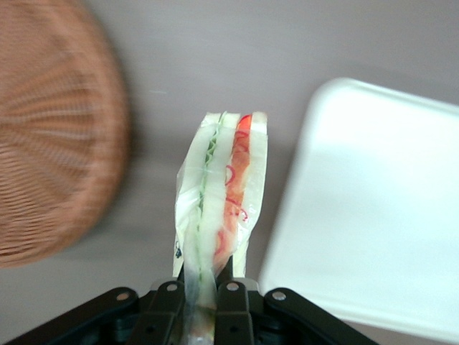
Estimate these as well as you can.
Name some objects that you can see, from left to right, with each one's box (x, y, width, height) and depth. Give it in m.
1. brown wicker basket: [0, 0, 128, 267], 0.271 m
2. white plastic tray: [260, 79, 199, 264], 0.312 m

